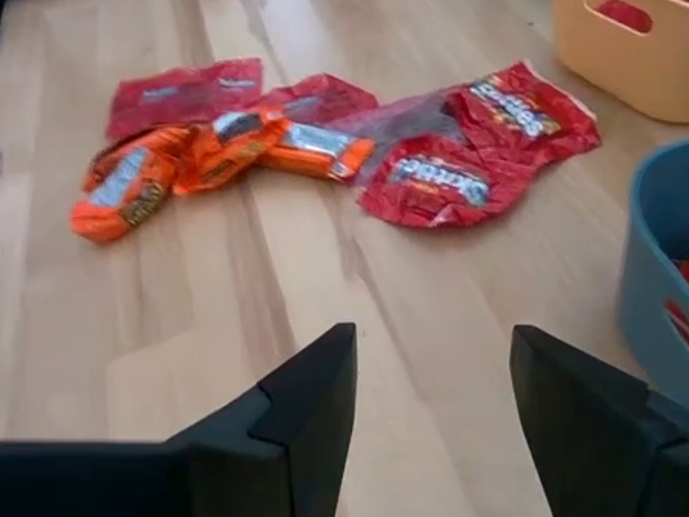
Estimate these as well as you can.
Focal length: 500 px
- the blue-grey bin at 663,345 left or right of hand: right
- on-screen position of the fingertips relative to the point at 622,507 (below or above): above
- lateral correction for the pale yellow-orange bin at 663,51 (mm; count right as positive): +135
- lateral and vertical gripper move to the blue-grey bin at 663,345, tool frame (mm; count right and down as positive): +92, +42
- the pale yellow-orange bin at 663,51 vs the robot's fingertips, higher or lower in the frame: higher
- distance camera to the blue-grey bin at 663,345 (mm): 186
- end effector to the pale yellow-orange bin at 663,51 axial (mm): 189
